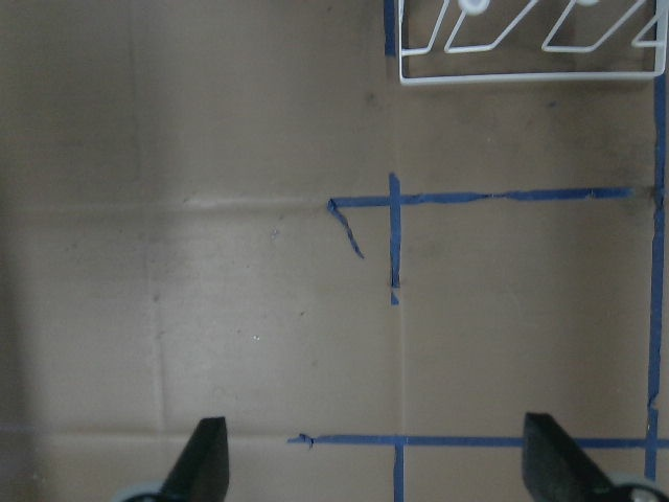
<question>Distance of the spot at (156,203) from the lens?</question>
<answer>Approximately 48.8 cm.</answer>
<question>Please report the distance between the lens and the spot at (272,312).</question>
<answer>About 48.7 cm from the camera.</answer>
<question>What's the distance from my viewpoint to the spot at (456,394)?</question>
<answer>47.7 cm from the camera.</answer>
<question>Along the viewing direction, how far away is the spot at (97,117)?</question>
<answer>Close to 48.5 cm.</answer>
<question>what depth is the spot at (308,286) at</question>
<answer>Estimated at 48.1 cm.</answer>
